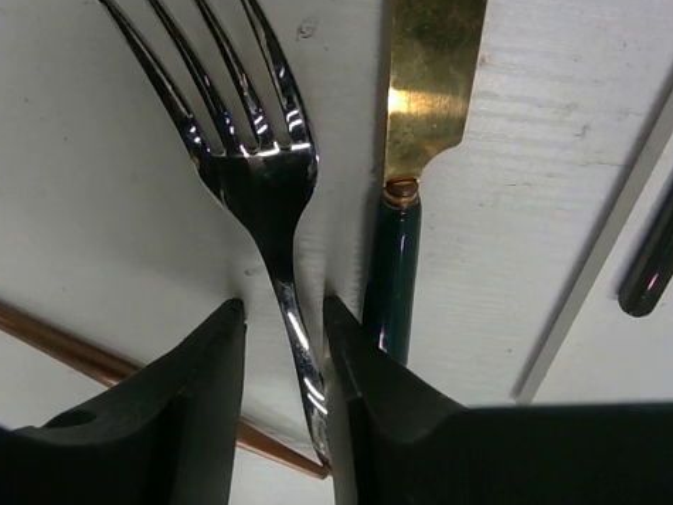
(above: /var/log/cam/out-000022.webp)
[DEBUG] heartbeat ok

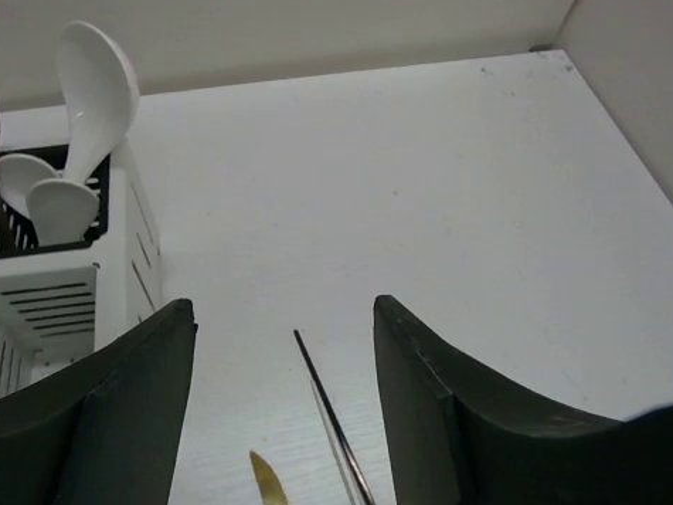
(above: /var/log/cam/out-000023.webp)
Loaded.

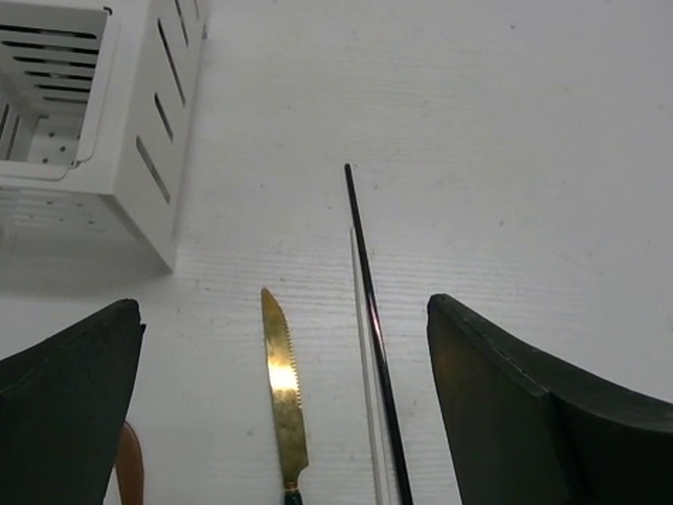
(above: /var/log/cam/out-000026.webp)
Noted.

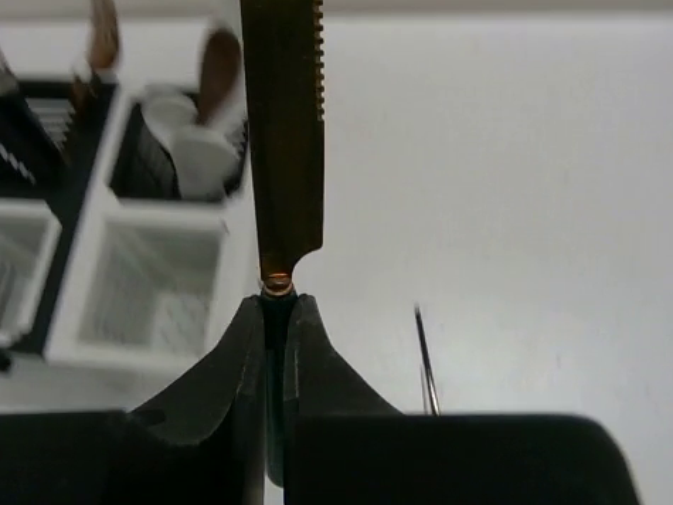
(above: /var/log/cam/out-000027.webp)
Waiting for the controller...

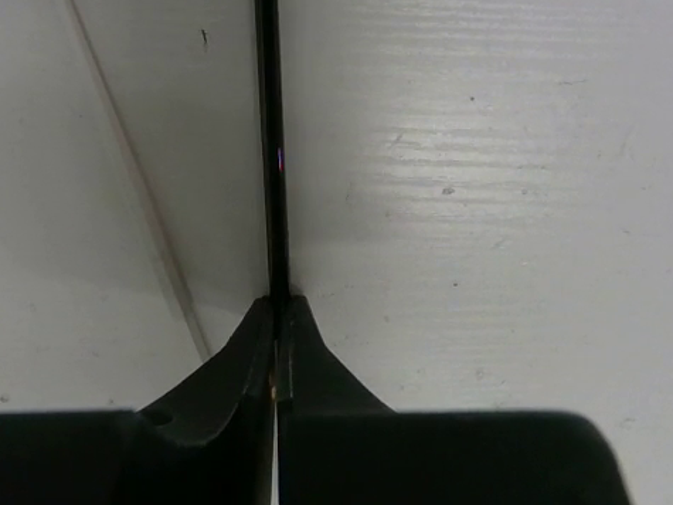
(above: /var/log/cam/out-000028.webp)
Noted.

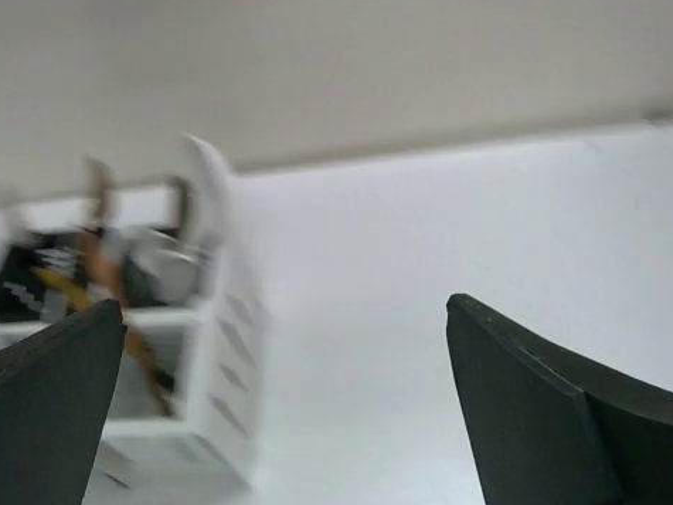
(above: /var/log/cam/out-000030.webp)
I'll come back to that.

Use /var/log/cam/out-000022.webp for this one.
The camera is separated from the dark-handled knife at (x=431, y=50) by 0.099m.
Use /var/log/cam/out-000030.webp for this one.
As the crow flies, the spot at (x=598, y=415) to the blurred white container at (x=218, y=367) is 0.360m.
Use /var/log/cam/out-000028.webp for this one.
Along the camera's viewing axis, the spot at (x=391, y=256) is 0.142m out.
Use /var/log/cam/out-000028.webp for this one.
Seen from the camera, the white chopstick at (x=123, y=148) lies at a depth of 0.121m.
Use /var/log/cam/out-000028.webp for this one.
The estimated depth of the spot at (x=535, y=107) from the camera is 0.121m.
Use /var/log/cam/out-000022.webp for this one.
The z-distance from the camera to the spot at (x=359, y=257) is 0.139m.
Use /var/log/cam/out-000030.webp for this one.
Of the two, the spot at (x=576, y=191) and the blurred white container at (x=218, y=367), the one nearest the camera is the blurred white container at (x=218, y=367).
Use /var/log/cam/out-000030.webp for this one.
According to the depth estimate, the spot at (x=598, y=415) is 0.076m from the camera.
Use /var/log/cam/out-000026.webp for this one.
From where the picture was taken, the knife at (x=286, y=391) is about 0.324m away.
